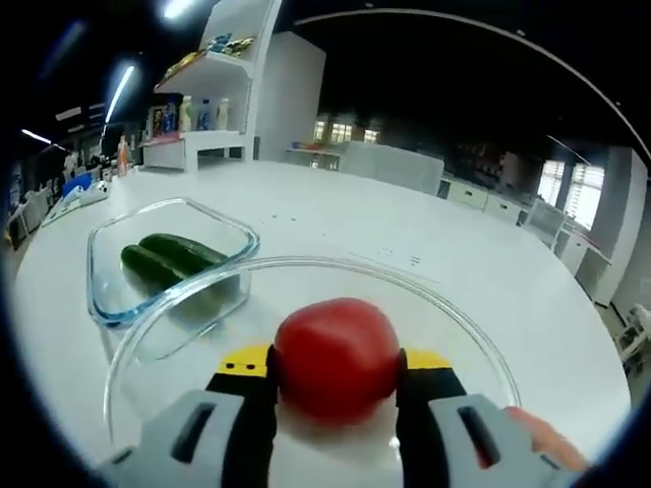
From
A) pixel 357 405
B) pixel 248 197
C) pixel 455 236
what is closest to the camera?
pixel 357 405

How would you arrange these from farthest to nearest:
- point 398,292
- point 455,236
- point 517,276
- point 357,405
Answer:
point 455,236, point 517,276, point 398,292, point 357,405

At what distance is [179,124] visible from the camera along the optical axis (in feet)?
2.099

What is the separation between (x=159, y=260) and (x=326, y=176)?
0.690m

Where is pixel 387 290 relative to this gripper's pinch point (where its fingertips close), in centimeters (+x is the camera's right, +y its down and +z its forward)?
(4.2, -0.8, 8.8)

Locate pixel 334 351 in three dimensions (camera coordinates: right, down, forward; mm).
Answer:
(-1, 41, 76)

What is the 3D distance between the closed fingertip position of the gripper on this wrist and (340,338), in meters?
0.053

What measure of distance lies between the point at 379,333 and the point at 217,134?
100.0cm

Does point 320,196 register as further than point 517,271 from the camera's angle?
Yes

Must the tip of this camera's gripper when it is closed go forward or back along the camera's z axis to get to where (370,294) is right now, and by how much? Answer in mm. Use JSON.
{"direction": "forward", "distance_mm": 78}

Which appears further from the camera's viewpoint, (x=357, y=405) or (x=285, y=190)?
(x=285, y=190)

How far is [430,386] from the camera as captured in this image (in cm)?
6.3

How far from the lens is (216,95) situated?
0.816 metres

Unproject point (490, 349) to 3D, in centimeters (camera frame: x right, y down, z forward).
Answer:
(14.6, 9.8, 14.5)

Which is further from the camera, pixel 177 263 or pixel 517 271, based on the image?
pixel 517 271

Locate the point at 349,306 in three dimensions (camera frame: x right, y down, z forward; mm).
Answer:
(6, 28, 95)

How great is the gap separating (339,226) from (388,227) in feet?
0.303

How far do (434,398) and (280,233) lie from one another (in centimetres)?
28.1

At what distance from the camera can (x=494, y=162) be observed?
2660mm

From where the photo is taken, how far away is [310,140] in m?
3.214

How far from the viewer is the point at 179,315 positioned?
137mm

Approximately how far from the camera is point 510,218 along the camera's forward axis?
5.221ft

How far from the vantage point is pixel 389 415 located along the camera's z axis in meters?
0.097

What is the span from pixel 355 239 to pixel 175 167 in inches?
35.44

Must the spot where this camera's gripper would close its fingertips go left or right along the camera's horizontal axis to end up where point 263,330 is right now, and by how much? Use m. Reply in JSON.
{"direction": "left", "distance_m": 0.066}

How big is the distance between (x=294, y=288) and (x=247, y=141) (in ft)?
3.286

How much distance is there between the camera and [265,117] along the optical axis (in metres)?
2.211
